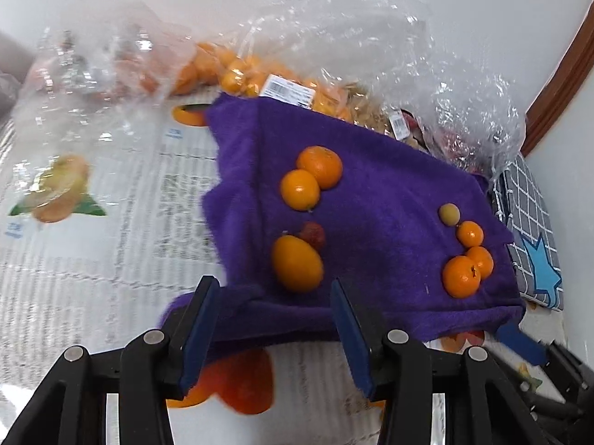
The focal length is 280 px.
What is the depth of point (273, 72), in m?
0.309
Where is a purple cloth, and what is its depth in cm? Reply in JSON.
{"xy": [388, 241], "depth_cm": 25.0}
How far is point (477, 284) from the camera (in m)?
0.215
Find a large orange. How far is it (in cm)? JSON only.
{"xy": [296, 262], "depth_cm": 17.8}
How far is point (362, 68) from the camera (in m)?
0.334
